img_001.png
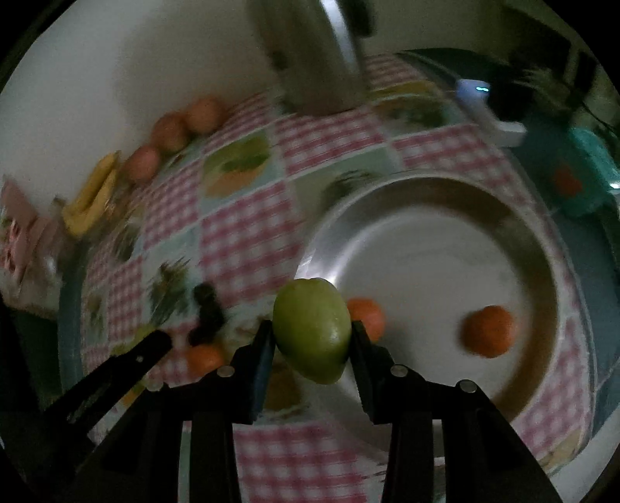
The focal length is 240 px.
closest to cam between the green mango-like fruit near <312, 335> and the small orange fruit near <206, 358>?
green mango-like fruit
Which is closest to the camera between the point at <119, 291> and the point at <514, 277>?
point at <514, 277>
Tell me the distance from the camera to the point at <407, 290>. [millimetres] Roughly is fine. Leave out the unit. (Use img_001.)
185
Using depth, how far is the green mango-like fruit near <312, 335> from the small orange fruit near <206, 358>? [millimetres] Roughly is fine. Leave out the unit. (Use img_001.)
141
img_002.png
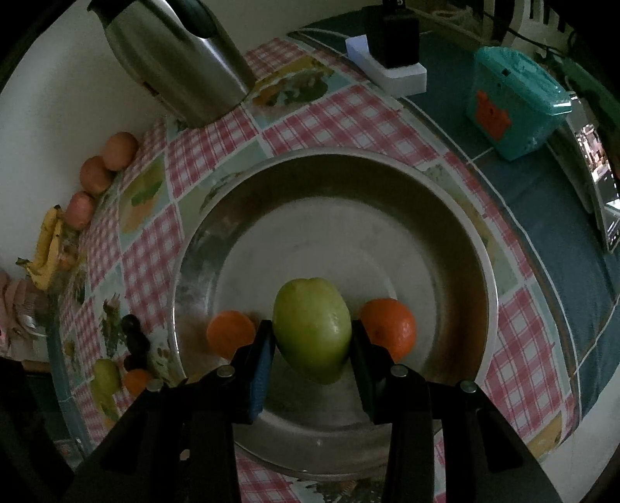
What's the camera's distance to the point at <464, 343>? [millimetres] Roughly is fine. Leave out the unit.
121
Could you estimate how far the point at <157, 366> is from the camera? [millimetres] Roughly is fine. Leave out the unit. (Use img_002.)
205
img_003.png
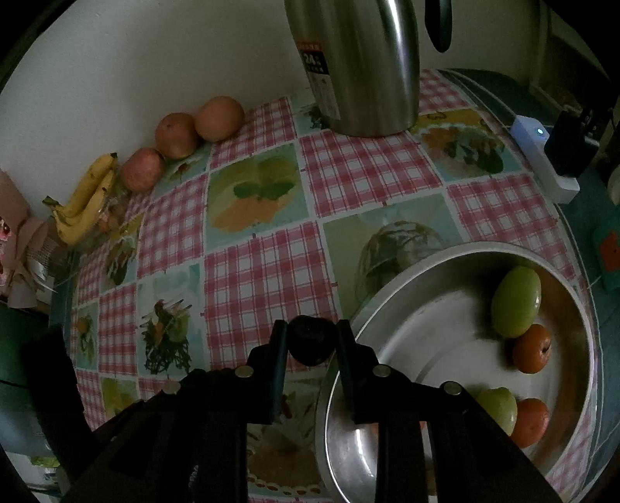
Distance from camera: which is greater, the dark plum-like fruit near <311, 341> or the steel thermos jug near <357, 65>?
steel thermos jug
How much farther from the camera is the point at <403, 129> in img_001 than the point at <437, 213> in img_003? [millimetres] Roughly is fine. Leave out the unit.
50
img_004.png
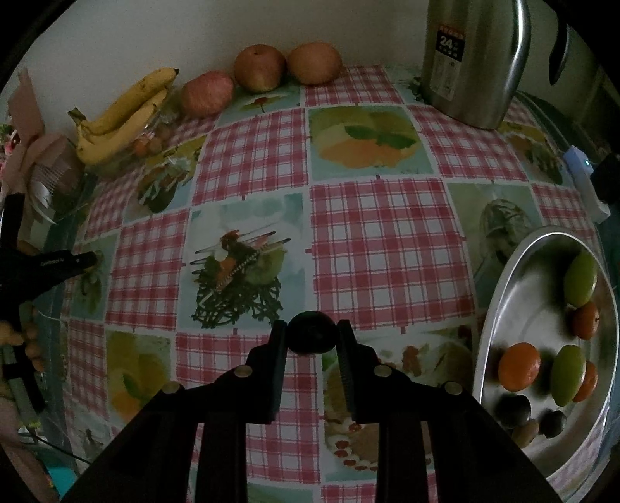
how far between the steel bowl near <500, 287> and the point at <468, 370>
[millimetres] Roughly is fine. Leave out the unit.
66
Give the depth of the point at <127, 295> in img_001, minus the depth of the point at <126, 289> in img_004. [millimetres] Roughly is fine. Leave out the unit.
85
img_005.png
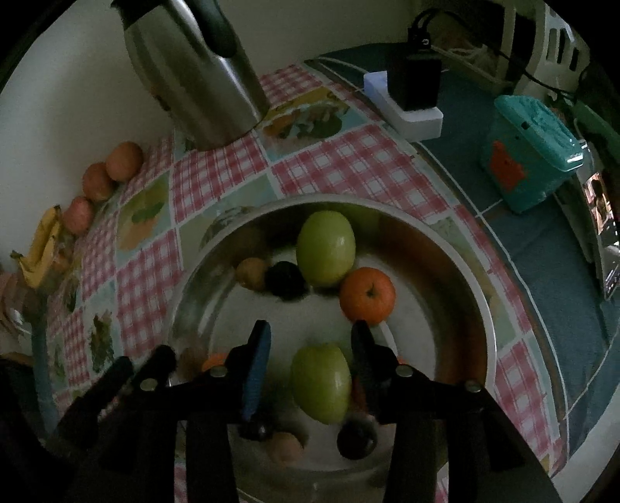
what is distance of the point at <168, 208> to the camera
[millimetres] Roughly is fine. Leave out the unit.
248
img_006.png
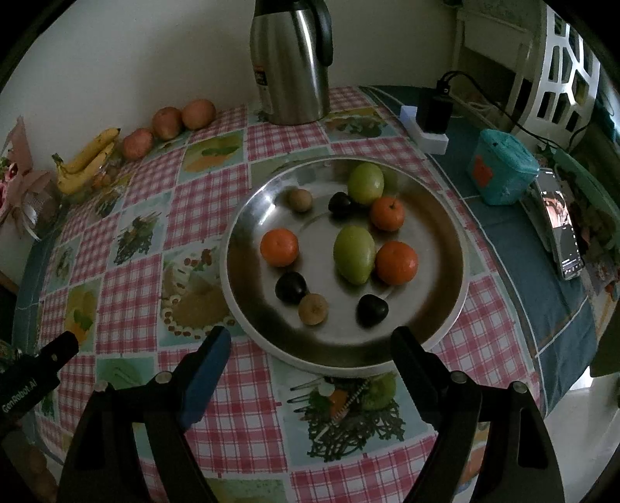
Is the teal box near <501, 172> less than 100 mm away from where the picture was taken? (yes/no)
no
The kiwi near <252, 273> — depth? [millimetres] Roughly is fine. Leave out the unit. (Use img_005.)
167
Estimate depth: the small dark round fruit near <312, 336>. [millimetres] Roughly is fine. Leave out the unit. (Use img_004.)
112
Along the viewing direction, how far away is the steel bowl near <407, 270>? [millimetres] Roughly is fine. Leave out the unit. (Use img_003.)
142
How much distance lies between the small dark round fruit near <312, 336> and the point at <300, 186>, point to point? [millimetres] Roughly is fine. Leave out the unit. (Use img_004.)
140
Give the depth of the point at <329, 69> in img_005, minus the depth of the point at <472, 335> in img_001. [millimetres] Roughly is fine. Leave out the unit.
136
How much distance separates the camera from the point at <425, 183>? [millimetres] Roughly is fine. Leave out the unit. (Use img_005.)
183
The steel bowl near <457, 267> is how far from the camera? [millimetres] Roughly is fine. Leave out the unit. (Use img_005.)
126
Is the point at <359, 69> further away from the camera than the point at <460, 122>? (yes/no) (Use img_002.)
yes
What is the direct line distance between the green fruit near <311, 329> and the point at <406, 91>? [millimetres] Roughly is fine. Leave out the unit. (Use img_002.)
239
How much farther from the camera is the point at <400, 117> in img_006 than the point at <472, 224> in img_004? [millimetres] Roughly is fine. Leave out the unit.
180
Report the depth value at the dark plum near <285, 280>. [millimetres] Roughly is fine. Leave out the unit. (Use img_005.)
163
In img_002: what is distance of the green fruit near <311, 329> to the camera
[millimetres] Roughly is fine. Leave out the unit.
100
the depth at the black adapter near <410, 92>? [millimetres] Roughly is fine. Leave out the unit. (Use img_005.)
160
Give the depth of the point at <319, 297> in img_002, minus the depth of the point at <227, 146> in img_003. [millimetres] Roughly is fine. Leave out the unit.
-186
